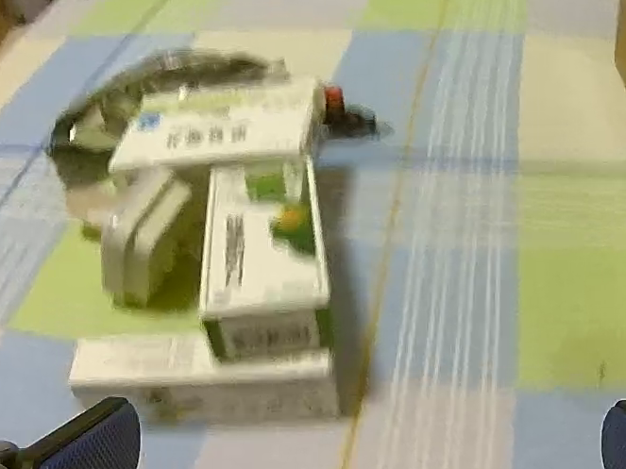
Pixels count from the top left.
<question>Looking at the picture, what's the actual width of the cardboard box seen at [265, 279]?
[A] 6 cm
[B] 3 cm
[C] 2 cm
[D] 1 cm</question>
<answer>[A]</answer>
<question>The cardboard box seen at [265, 279] is how far from the camera?
[A] 16 cm
[B] 31 cm
[C] 9 cm</question>
<answer>[B]</answer>
